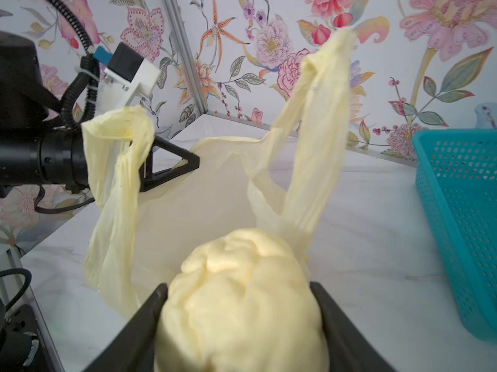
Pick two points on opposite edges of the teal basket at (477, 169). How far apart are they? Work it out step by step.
True size ≈ 33.4 cm
Edge pixels: (477, 130), (477, 337)
Size in pixels = 337 - 130 = 207 px
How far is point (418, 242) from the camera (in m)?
0.380
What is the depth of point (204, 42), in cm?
70.9
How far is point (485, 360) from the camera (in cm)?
27.3
